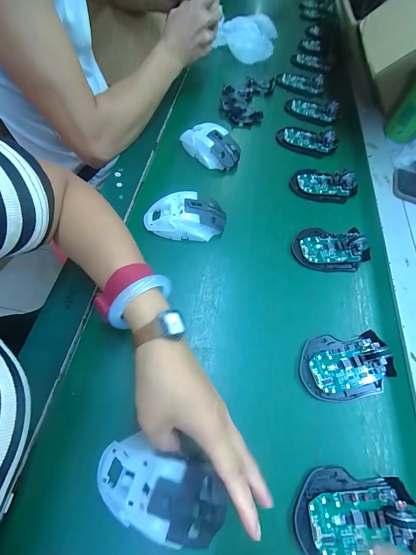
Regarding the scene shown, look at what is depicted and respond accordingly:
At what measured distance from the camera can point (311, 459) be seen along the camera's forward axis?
0.866ft

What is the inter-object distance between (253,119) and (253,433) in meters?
0.55

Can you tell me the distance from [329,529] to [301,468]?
0.155 ft

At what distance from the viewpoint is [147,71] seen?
48.8 centimetres

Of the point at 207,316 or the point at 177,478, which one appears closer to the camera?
the point at 177,478

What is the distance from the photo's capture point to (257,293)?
35.0 cm

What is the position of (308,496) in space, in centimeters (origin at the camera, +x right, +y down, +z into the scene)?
(9.8, 21.2, 24.7)

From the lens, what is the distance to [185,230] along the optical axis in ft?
1.17

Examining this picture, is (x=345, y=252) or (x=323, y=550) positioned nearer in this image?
(x=323, y=550)

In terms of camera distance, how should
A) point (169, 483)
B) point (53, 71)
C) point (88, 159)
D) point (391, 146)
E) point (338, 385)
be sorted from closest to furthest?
point (169, 483) < point (338, 385) < point (53, 71) < point (88, 159) < point (391, 146)

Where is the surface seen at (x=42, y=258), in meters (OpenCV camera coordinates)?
(-0.680, -0.077, 1.046)

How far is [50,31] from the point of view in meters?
0.31

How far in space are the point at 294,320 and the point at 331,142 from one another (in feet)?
1.23

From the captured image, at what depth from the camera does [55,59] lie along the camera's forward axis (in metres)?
0.32

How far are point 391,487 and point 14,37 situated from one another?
646mm

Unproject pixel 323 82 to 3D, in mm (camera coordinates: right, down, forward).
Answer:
(265, -446, 584)

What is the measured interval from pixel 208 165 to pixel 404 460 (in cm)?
47.6

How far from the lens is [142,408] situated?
0.20 m

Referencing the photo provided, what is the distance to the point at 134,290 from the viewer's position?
0.762 feet

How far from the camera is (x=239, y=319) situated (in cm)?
32.7

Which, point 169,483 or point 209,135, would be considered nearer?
point 169,483

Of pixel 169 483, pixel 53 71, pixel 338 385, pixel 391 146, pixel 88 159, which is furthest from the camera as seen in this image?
pixel 391 146

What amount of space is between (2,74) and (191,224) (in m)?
0.38
